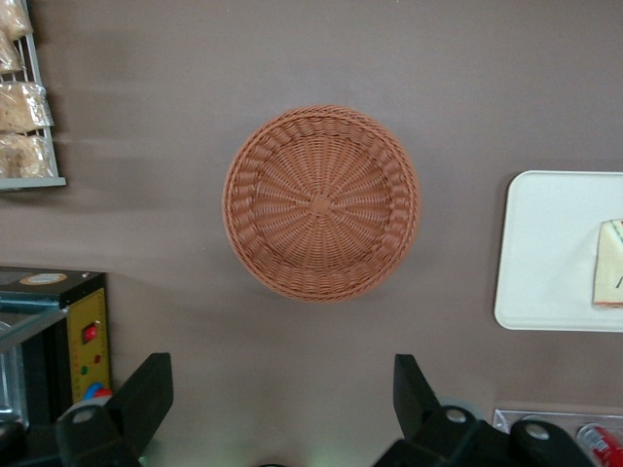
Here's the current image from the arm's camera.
(1) Estimate the real-world distance between pixel column 270, row 441 and the tray seen at column 545, row 253. Round it.
Solution: About 59 cm.
(2) Locate any basket with one point.
Solution: column 321, row 203
